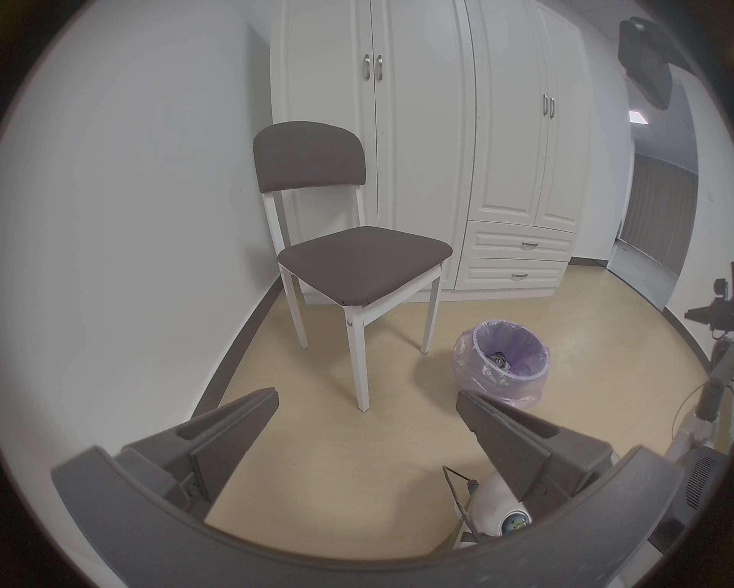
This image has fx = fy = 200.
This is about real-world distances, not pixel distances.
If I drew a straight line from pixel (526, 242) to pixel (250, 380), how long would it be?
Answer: 140.4 cm
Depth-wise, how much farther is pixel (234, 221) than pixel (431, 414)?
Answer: 18.5 cm
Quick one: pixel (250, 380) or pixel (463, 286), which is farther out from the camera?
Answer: Pixel (463, 286)
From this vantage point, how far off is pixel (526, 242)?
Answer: 82.6 cm
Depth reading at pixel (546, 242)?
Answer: 82.0 cm
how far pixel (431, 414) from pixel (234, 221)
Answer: 104.9 cm
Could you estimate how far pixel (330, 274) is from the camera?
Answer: 39.1 cm
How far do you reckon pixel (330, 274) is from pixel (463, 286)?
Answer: 83.0 cm
